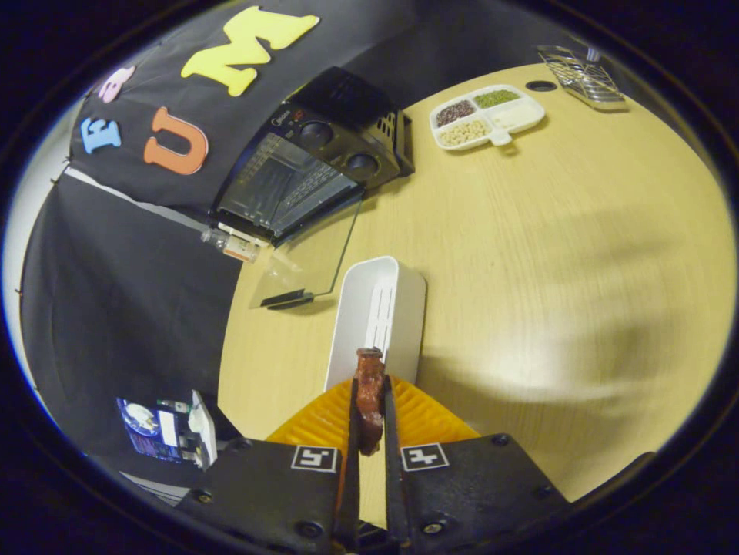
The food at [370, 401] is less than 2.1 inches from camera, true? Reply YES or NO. NO
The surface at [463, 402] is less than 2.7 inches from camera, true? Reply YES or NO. NO
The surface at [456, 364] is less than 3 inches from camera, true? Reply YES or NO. NO
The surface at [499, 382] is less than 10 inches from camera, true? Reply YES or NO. YES
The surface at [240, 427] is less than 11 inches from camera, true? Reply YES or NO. NO
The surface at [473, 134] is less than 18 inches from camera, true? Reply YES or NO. YES
